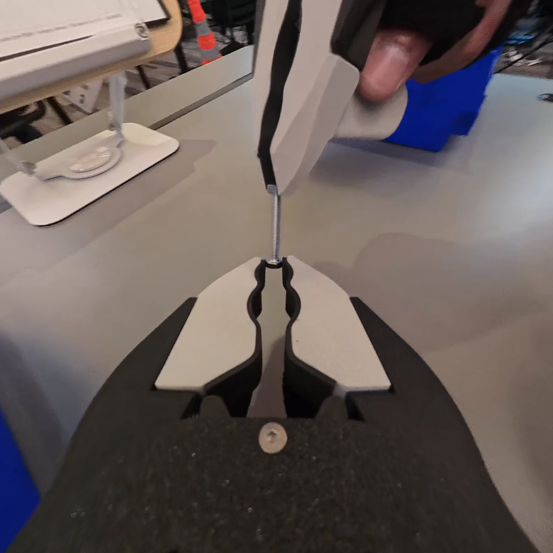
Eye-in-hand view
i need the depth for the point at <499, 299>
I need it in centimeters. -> ~19.0 centimeters.
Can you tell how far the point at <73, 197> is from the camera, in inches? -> ~12.1 inches.
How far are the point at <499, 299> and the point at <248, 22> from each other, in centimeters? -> ~329.7 centimeters.
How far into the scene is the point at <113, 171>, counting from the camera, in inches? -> ~13.2 inches.
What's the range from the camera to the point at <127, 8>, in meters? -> ~0.242 meters.
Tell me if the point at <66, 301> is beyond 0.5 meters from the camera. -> Nope.
